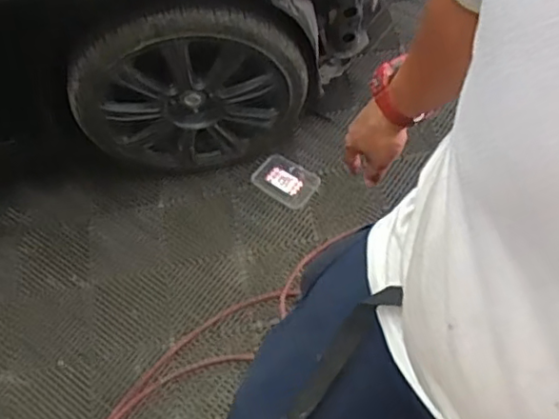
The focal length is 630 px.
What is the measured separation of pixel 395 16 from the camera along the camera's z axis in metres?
2.02

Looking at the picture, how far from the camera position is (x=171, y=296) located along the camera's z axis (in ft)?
5.37

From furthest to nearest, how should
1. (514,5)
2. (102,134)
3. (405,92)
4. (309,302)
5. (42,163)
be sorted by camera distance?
1. (42,163)
2. (102,134)
3. (309,302)
4. (405,92)
5. (514,5)

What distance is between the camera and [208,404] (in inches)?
58.32

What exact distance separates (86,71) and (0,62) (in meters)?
0.23

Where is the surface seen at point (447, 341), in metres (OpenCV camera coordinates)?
(0.114, 0.089, 0.432)

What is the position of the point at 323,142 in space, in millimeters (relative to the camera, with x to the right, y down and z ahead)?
(125, -193, 1800)

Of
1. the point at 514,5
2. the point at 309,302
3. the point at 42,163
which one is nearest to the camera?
the point at 514,5

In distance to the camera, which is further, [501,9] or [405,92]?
[405,92]

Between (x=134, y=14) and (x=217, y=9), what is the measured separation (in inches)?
7.82

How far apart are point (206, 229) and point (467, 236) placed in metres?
1.40

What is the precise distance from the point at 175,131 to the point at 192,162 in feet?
0.47

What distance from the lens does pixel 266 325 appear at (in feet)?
5.20

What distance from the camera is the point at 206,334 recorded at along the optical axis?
158.0cm

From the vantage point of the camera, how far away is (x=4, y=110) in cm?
158.3

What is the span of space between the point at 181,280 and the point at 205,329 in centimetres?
15.2

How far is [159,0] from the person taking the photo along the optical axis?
4.395 feet

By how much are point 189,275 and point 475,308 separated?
1.33 metres

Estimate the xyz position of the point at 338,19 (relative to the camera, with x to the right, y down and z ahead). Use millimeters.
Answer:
(149, -479, 1569)

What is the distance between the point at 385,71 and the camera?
0.68 meters

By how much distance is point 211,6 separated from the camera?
4.379 feet

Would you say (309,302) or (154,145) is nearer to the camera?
(309,302)

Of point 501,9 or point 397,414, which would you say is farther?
point 397,414
